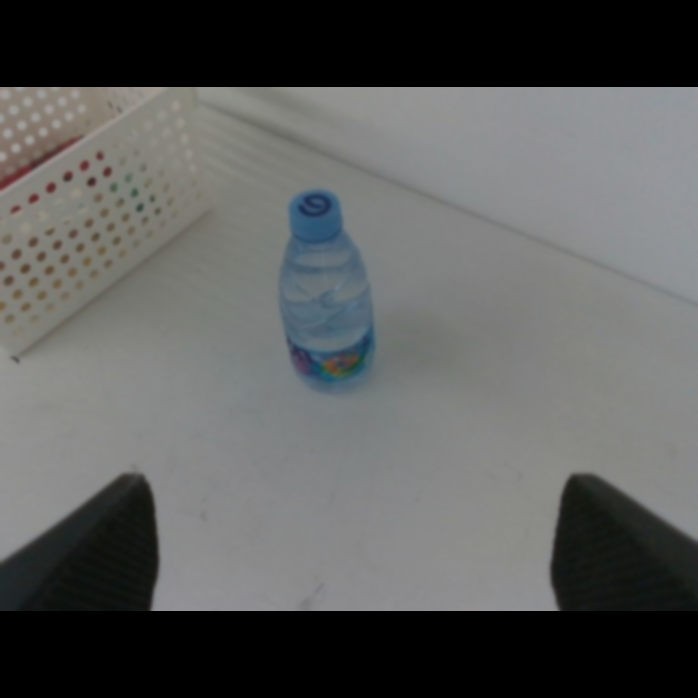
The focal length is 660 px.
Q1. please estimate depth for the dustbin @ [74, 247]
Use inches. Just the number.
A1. 20.7

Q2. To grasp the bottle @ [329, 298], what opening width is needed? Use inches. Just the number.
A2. 2.3

